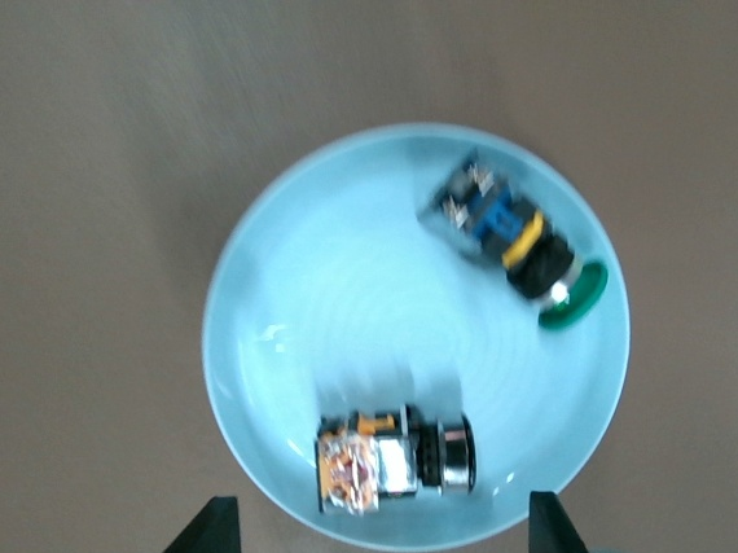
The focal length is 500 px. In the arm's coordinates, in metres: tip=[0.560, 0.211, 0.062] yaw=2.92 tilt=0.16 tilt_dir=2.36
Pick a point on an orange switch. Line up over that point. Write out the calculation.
Orange switch: at (389, 461)
Where the gripper would land: (379, 448)
Offset right in the image ≈ 0.004 m
Offset up in the image ≈ -0.005 m
Image right, in the arm's axes = (cos(yaw), sin(yaw)) = (cos(2.92), sin(2.92)) = (-0.976, 0.220)
Image up, in the arm's axes = (-sin(yaw), cos(yaw)) = (-0.220, -0.976)
Move = offset right × image right + offset up × image up = 0.004 × (-0.976, 0.220) + (-0.005) × (-0.220, -0.976) = (-0.003, 0.006) m
New position = tip + move = (0.560, 0.211) + (-0.003, 0.006) = (0.557, 0.217) m
Distance to move = √((-0.003)² + 0.006²) = 0.007 m
Already lined up (within 0.02 m)? 0.007 < 0.02, so yes
